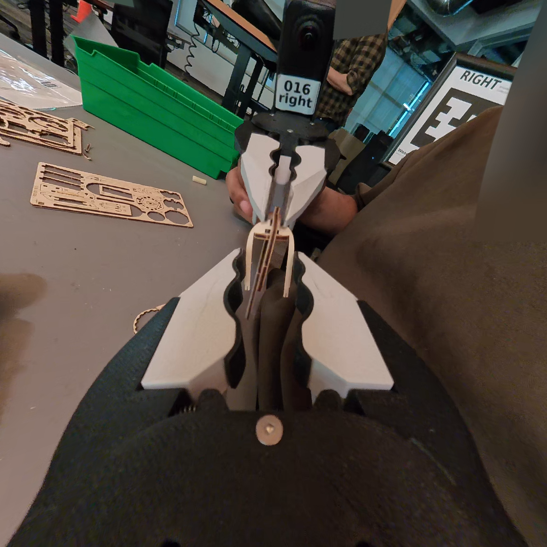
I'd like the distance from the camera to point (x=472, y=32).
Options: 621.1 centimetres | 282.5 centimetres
282.5 centimetres
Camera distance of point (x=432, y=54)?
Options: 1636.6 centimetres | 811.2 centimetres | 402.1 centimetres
402.1 centimetres
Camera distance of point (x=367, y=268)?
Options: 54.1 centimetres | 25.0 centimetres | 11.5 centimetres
25.0 centimetres
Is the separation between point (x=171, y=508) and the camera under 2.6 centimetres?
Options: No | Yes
No
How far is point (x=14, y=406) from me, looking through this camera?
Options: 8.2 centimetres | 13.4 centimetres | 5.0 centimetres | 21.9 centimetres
13.4 centimetres
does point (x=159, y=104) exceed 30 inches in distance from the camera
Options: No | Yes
No
